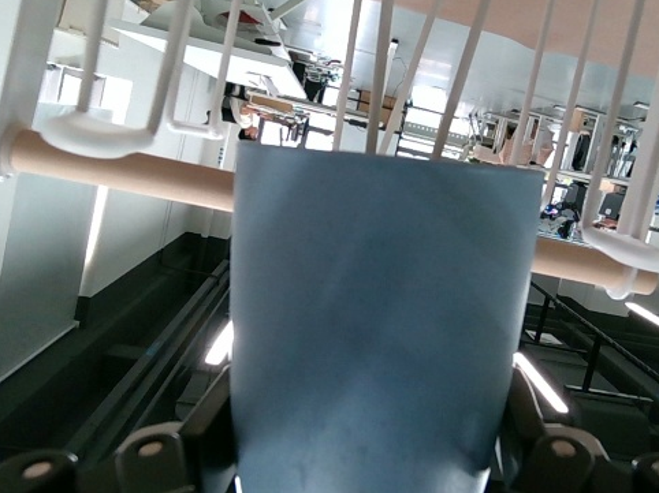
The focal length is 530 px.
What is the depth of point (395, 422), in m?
0.109
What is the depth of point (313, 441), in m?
0.111
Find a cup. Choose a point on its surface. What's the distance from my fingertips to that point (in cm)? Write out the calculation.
Where the fingertips would meet: pixel (374, 384), depth ≈ 16.4 cm
Cup: pixel (376, 329), depth ≈ 10.6 cm
Ahead = object depth − fingertip depth = 10.6 − 16.4 = -5.8 cm
Right of the fingertips ≈ 0.4 cm
Down from the fingertips ≈ -3.3 cm
Total distance = √(ahead² + right² + down²) = √((-5.8)² + 0.4² + (-3.3)²) = 6.7 cm
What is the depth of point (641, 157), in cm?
19.4
